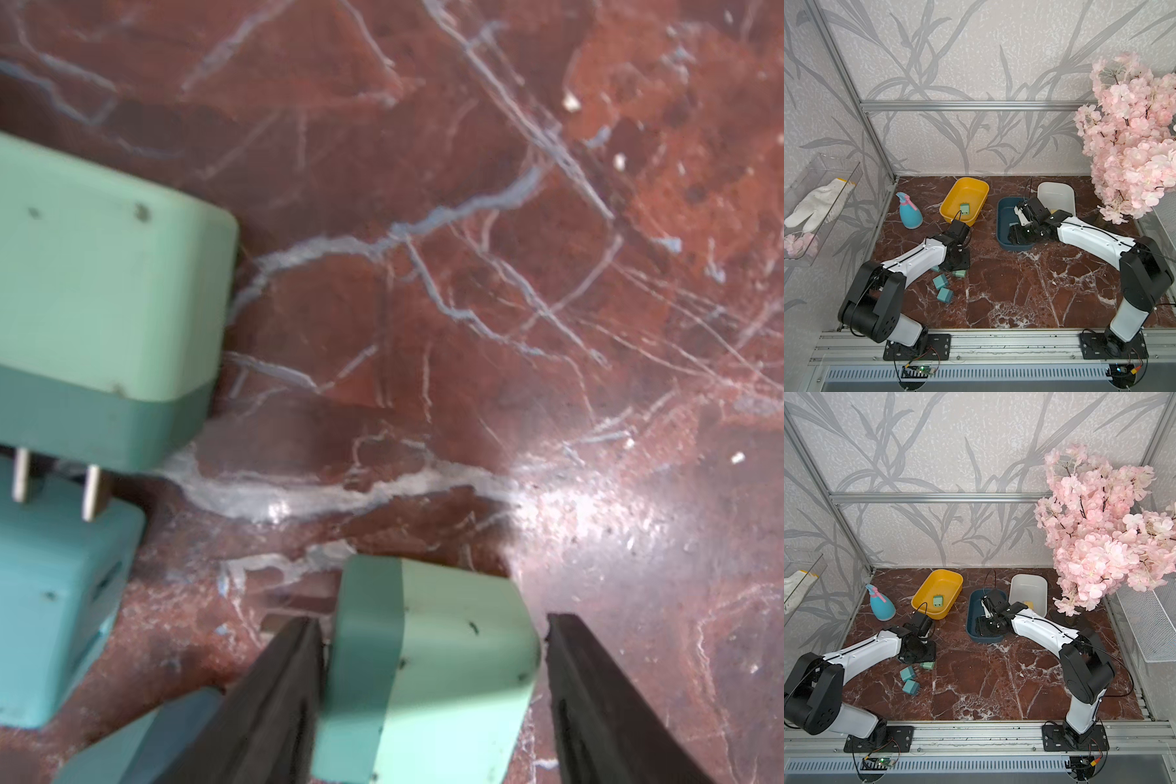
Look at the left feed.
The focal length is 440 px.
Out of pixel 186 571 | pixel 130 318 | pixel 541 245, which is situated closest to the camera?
pixel 130 318

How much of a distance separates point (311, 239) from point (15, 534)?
0.076 metres

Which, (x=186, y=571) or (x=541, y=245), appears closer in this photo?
(x=541, y=245)

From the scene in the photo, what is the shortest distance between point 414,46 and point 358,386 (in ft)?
0.218

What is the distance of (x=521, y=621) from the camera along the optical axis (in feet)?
0.307

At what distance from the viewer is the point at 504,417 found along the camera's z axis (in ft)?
0.344

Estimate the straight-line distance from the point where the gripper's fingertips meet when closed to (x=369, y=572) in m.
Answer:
0.019

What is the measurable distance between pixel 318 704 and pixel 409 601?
0.087 feet

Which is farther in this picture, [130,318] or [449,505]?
[449,505]

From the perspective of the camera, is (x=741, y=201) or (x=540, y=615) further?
(x=540, y=615)

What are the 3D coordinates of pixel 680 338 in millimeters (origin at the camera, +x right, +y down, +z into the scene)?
(70, -12, 100)

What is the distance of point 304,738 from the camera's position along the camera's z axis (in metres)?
0.088

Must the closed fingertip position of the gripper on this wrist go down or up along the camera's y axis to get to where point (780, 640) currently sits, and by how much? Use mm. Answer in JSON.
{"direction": "down", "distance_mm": 20}

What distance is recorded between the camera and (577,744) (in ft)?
0.256

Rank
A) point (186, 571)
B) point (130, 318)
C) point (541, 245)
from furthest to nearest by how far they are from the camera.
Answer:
point (186, 571)
point (541, 245)
point (130, 318)

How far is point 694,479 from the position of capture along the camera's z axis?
0.356ft

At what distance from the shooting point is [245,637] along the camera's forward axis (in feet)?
0.394

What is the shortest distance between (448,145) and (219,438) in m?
0.080

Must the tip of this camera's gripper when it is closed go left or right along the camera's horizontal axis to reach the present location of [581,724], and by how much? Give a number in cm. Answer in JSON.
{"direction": "right", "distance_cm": 2.4}

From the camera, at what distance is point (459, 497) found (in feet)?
0.361

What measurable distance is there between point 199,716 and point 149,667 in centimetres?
2.0

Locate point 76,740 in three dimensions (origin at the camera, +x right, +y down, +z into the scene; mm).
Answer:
(-84, 88, 128)

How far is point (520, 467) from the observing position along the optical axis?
0.108 metres

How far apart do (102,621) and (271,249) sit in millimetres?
87

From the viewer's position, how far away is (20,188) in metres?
0.070

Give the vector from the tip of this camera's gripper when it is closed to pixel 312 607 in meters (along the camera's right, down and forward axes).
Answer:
(-0.029, 0.003, 0.023)

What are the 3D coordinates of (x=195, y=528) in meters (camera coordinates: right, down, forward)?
(-0.047, 0.031, 0.112)
